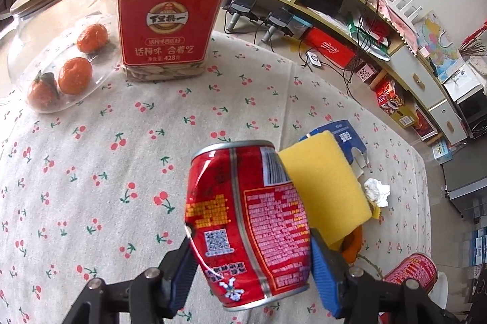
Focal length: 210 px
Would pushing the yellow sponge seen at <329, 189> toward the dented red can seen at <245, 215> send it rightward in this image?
No
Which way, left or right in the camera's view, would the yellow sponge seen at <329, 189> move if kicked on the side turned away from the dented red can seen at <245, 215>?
Left
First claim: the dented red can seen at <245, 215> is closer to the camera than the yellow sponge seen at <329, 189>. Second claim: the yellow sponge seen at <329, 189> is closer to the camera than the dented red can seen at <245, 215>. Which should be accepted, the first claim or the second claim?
The first claim
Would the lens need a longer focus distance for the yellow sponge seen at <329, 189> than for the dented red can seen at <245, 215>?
Yes
